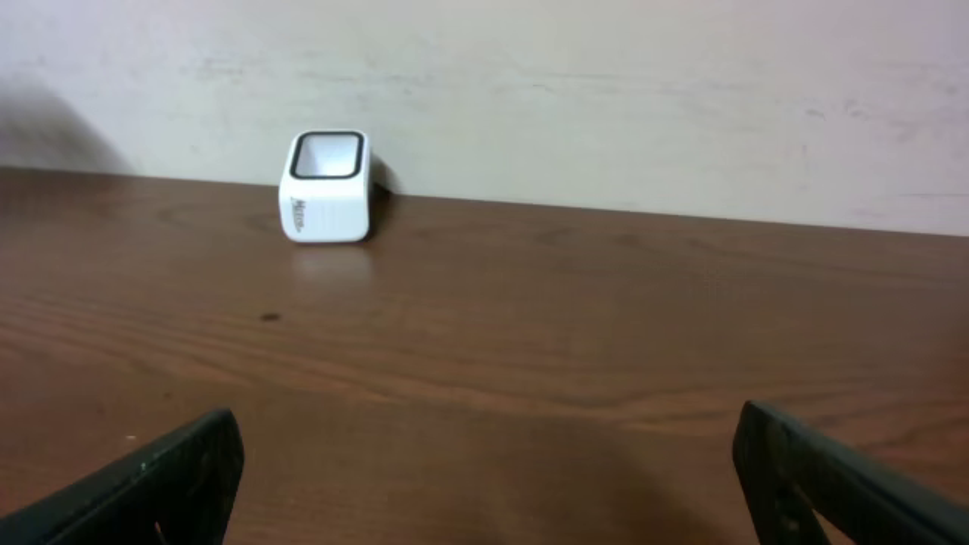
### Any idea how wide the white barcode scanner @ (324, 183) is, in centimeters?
I'd put it at 8.6 cm.

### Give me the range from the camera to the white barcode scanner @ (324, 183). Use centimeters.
48.0 cm, roughly.

